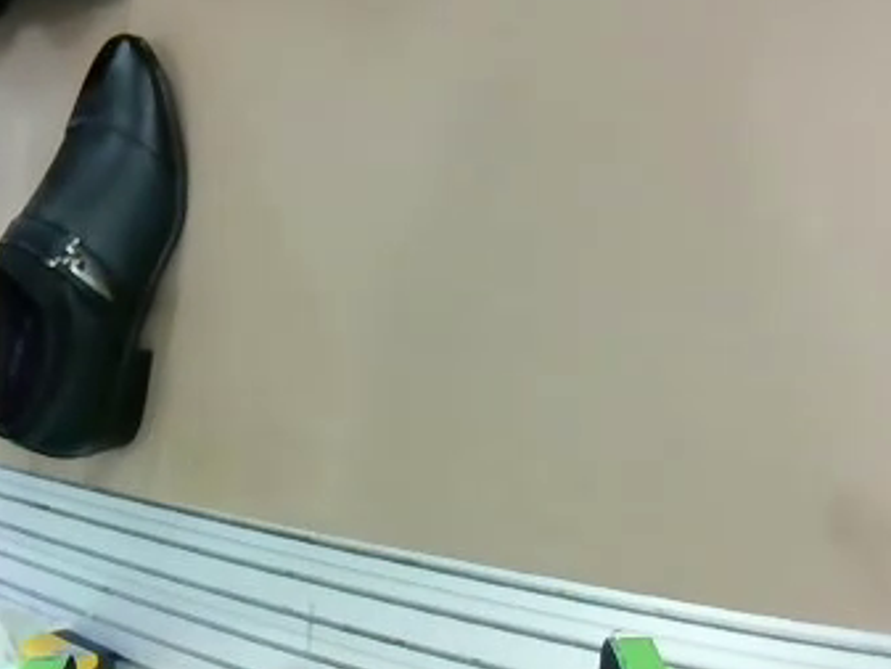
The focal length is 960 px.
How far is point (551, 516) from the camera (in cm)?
45.8
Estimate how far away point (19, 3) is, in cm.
69.8
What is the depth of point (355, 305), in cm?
52.2
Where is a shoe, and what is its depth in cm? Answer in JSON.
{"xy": [75, 268], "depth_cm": 55.0}
